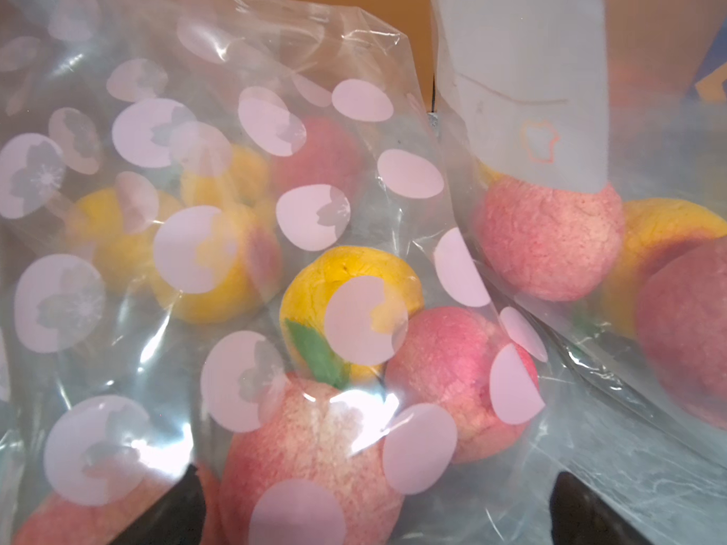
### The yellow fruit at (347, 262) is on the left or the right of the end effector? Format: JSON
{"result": "left"}

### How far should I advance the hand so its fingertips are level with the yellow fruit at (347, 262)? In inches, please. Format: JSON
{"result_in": 1.8}

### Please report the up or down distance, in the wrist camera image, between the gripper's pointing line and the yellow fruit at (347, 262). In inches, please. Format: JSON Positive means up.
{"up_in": 1.7}

